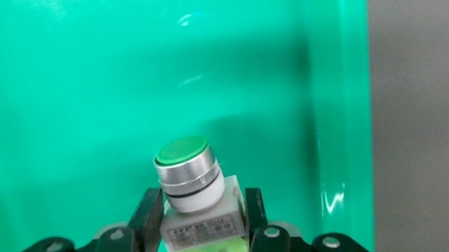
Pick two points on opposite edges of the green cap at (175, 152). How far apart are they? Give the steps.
Actual span ~ 2.5 cm
Edge pixels: (157, 162), (205, 138)
Span in the image = sqrt((205 - 157)**2 + (162 - 138)**2) = 54 px
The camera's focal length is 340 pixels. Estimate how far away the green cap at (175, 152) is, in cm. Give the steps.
Distance = focal length * actual span / span in the image = 340 * 2.5 / 54 = 15.7 cm
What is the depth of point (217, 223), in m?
0.14
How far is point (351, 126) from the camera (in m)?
0.20
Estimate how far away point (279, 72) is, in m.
0.21
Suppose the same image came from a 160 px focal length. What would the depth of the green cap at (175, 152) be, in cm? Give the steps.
Distance = focal length * actual span / span in the image = 160 * 2.5 / 54 = 7.4 cm
